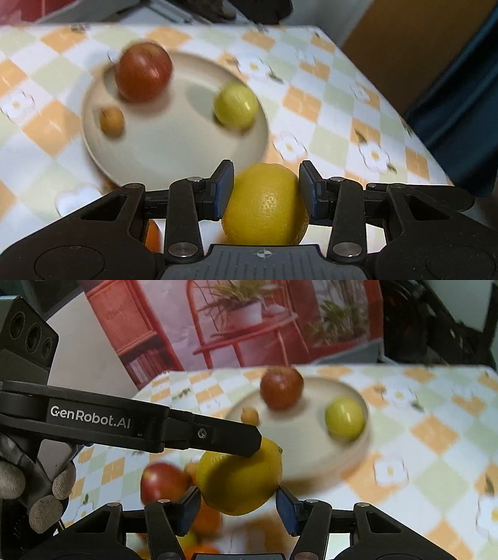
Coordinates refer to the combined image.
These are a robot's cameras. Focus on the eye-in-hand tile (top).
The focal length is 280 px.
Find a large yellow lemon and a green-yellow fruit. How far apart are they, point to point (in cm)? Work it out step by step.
Large yellow lemon: at (265, 206), depth: about 14.2 cm
Green-yellow fruit: at (236, 105), depth: about 29.1 cm
Offset in the image plane: about 6.0 cm
Depth offset = 29.1 - 14.2 = 14.9 cm
Total distance = sqrt(offset in the image plane^2 + depth offset^2) = sqrt(6.0^2 + 14.9^2) = 16.1 cm
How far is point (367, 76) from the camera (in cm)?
87.7
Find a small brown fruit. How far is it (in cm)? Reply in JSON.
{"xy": [111, 121], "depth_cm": 23.2}
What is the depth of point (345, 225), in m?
0.072
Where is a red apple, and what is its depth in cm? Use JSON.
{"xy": [143, 72], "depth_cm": 25.0}
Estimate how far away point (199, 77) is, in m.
0.337
